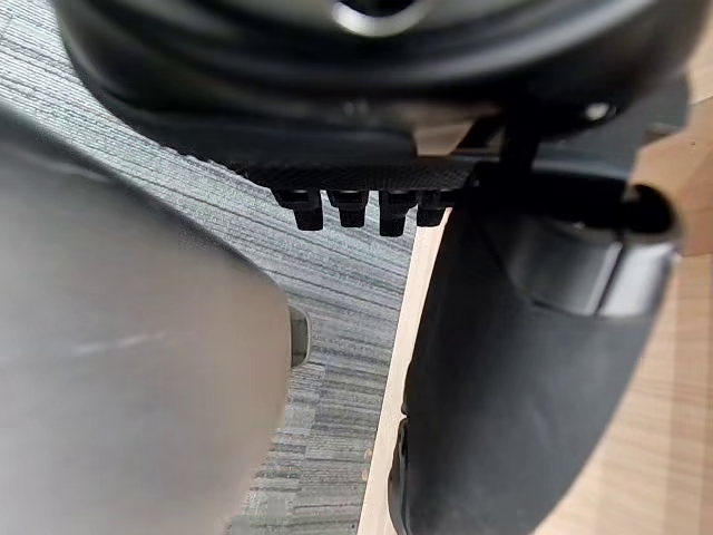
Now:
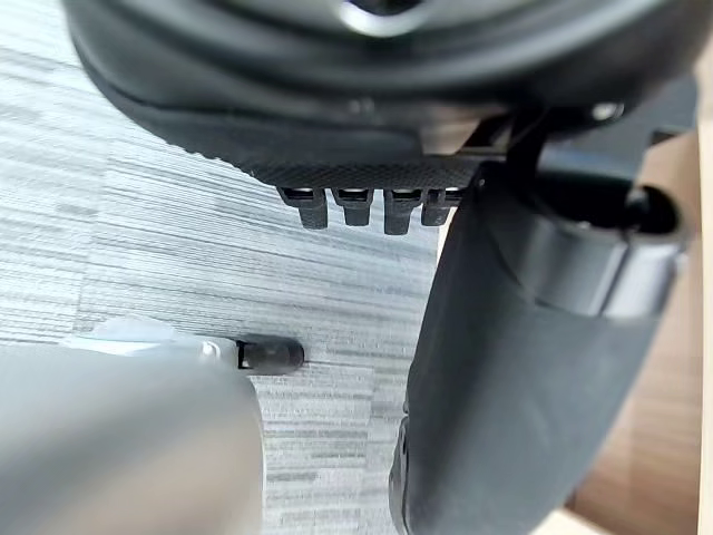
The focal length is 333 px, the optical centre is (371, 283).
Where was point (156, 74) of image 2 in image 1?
on the gripper
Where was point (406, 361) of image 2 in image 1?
[364, 363]
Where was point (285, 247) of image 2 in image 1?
[232, 202]
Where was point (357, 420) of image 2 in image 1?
[295, 431]
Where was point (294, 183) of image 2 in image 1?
on the gripper
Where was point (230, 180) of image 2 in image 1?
hidden
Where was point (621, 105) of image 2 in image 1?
on the gripper
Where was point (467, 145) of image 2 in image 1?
on the gripper
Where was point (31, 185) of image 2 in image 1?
out of view
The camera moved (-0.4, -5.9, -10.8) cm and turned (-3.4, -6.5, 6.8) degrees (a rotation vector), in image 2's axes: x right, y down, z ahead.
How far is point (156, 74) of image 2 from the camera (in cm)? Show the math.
Same point in image 1: it moves with the camera, so can't triangulate
Depth by eye: about 4.3 cm
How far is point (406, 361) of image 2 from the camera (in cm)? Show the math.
Same point in image 1: (364, 363)
Lens distortion: small
With the camera's turn undone = (364, 363) rotated by (3.4, 6.5, -6.8) degrees = (410, 341)
Parallax in y = 341 - 361 = -20 px
Pixels from centre = 341 - 283 = 58 px
Depth = (focal length * move down - pixels from centre * move ahead) / parallax = (333 * (-5.9) - 58 * (-10.8)) / (-20) = (-1964.7 - (-626.4)) / (-20) = -1338.3 / (-20) = 66.9 cm
